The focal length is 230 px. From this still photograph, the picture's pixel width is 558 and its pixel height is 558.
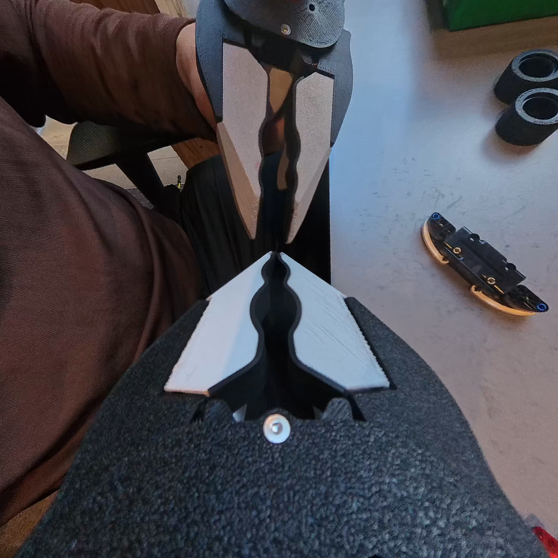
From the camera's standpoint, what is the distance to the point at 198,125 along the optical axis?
0.253 metres

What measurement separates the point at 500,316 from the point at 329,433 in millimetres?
209

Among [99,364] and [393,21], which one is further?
[393,21]

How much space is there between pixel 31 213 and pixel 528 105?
1.433 ft

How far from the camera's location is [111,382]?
7.92 inches

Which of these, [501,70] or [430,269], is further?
[501,70]

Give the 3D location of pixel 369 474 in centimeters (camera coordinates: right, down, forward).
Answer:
(1.7, 3.8, 4.5)

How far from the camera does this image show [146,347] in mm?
220

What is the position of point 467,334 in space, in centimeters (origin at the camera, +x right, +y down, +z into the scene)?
(14.7, 4.4, 18.3)

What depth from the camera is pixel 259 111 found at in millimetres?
130

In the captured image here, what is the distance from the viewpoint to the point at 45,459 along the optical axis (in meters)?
0.183

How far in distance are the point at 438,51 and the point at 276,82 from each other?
250 millimetres

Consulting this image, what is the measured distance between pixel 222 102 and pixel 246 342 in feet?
0.412

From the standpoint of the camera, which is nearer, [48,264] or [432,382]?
[432,382]

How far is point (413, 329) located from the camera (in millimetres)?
190

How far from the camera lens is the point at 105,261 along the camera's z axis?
0.676 feet

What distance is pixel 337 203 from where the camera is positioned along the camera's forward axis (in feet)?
0.767

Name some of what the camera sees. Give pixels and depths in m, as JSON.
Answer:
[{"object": "black lego sub-assembly", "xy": [483, 268], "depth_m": 0.182}]
